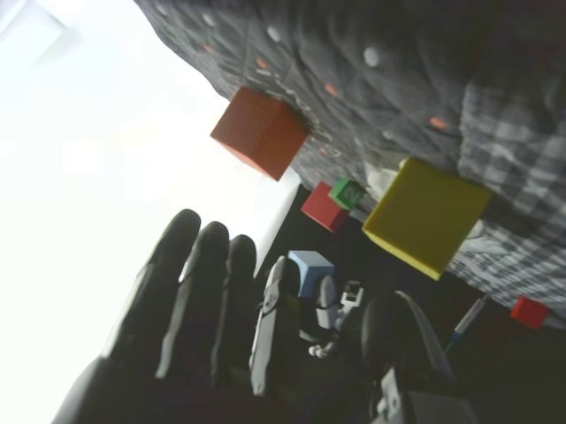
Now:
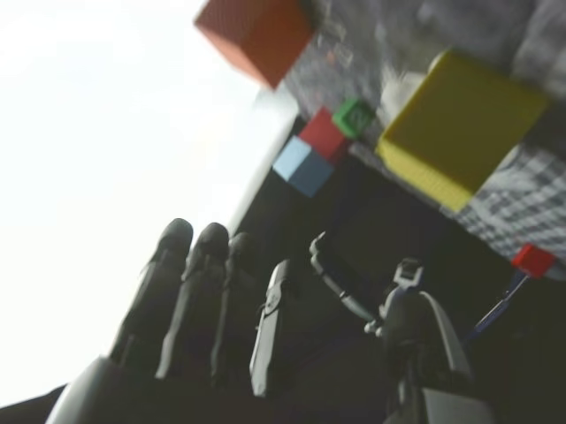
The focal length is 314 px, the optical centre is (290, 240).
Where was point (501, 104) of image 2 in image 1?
[456, 196]
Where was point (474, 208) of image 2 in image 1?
[466, 264]
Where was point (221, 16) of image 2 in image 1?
[230, 130]
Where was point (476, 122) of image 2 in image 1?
[439, 210]
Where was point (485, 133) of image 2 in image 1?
[447, 218]
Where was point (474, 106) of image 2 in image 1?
[436, 198]
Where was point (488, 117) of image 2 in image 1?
[448, 206]
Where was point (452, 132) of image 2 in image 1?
[422, 219]
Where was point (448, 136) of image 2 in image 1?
[419, 222]
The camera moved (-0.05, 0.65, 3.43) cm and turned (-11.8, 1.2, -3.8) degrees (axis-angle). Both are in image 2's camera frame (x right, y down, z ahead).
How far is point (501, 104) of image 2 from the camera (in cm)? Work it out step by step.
Match in image 1: (456, 196)
Lens distortion: too large to triangulate
Depth ≈ 13.1 cm
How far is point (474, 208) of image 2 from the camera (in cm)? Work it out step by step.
Match in image 1: (466, 264)
Lens distortion: too large to triangulate
Depth ≈ 35.6 cm
